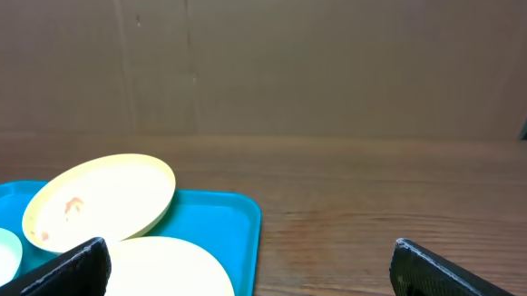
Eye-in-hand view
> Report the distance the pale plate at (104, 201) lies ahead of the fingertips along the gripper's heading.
The forward offset of the pale plate at (104, 201) from the gripper's fingertips along the gripper's axis is 27.5 centimeters.
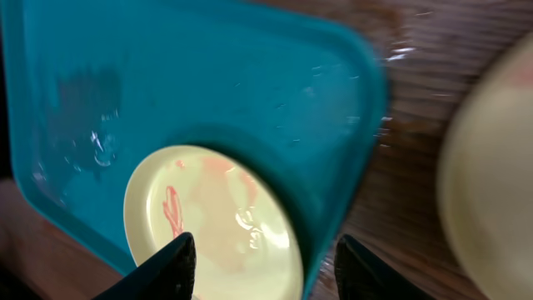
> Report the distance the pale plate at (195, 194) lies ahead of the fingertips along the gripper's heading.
The forward offset of the pale plate at (195, 194) from the gripper's fingertips along the gripper's axis is 14.1 centimeters.
